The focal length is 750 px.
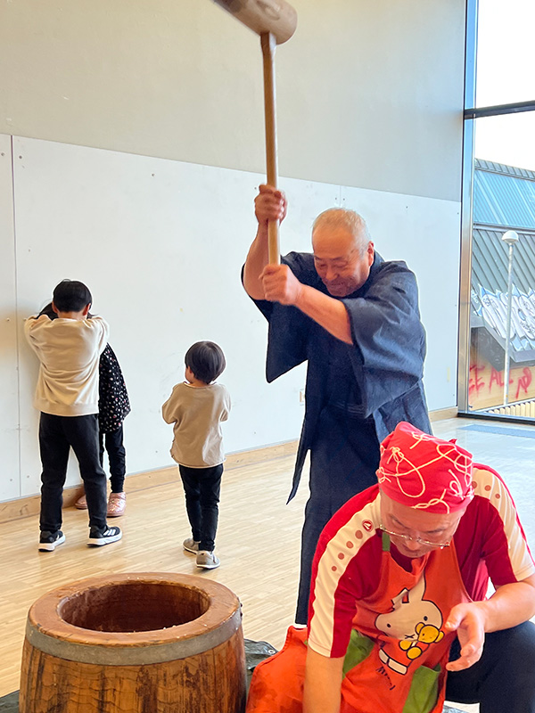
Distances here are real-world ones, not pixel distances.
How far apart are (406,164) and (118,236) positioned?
3017 millimetres

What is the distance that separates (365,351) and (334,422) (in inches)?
10.2

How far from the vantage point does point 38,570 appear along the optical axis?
302 cm

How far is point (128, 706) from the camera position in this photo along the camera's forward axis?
1146 millimetres

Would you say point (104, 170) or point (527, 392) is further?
point (527, 392)

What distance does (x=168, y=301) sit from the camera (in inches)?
169

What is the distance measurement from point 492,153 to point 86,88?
4.20 m

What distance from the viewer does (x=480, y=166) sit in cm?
684

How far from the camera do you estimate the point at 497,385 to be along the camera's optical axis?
6.98 meters

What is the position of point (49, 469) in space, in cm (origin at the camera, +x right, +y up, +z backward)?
(-96, -49, -331)

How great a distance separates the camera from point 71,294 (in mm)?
3289

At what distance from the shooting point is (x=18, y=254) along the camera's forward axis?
3.63 m

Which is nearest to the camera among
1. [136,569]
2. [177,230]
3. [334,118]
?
[136,569]

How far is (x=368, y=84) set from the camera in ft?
18.8

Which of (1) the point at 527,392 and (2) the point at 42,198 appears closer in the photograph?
(2) the point at 42,198

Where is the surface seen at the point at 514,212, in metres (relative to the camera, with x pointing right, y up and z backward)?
(2.20, 1.28, -6.71)

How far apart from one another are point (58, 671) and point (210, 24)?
13.4ft

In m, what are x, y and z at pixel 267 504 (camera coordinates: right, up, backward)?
(0.00, -0.78, -3.97)

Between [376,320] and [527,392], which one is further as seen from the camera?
[527,392]

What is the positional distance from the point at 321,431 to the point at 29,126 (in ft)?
8.49

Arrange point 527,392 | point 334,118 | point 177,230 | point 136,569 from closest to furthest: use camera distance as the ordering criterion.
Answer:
point 136,569, point 177,230, point 334,118, point 527,392

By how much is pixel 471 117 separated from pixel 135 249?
4.01 metres

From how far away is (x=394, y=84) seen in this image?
5.98 metres
